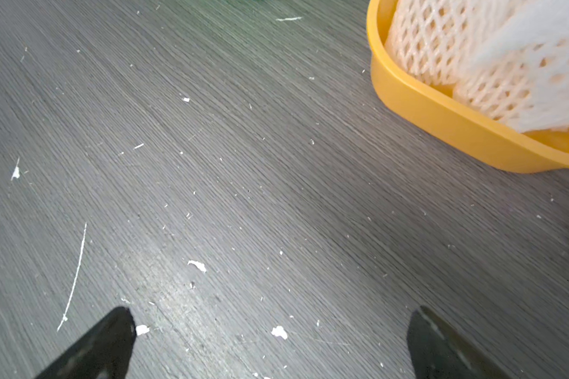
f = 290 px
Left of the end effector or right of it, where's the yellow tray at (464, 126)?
Right.
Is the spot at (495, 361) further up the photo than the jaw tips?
No.
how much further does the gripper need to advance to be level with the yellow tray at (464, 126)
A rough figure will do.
9 cm.
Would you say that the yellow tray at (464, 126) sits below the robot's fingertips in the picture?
No.
